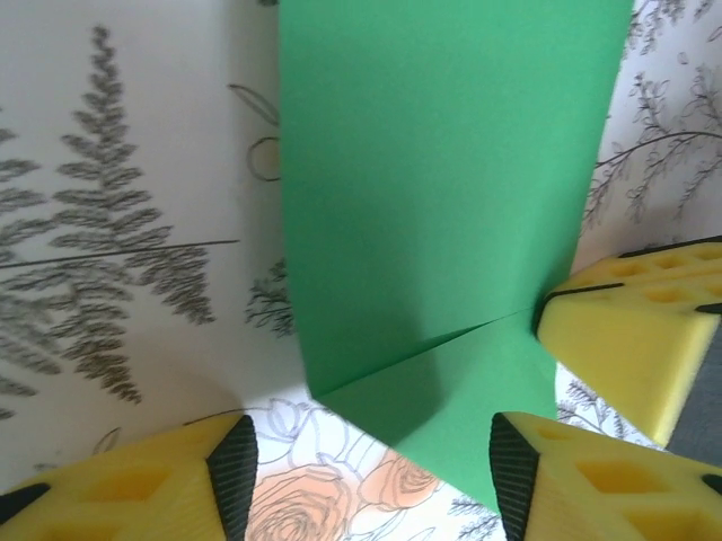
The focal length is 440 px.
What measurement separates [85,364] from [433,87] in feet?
0.271

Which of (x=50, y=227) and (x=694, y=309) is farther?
(x=694, y=309)

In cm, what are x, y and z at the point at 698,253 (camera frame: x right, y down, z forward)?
(10.2, -0.6, 13.2)

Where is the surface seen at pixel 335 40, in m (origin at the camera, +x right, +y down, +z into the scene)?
(-0.005, -0.041, 0.077)

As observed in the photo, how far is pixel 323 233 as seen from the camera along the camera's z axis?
0.287ft

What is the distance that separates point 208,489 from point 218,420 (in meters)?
0.017

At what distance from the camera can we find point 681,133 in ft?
0.476

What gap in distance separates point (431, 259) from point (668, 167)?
0.104 m

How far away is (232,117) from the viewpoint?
0.074m

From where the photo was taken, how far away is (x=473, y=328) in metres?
0.116

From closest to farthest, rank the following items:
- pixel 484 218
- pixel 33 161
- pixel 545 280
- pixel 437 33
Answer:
pixel 33 161, pixel 437 33, pixel 484 218, pixel 545 280

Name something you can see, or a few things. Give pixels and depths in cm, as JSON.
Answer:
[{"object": "paper", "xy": [451, 203], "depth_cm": 10.0}]

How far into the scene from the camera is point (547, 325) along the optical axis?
124 mm

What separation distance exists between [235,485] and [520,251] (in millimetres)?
86

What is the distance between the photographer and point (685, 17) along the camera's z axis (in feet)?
0.417

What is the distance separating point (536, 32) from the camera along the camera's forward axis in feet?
0.318

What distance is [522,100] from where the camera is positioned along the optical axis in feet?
0.330

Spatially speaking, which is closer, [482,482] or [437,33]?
[437,33]
